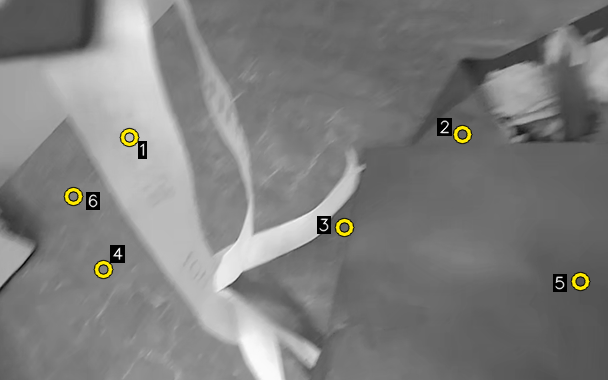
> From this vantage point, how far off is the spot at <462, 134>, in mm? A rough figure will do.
310 mm
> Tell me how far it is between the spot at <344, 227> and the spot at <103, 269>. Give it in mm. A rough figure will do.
245 mm
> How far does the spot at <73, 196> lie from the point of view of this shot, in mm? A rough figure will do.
520 mm
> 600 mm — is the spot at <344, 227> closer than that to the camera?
Yes
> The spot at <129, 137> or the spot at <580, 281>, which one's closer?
The spot at <129, 137>
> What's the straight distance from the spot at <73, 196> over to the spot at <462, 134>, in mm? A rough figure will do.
426 mm
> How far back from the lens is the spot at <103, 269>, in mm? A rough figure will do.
450 mm
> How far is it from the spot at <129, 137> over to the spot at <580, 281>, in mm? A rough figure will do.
257 mm
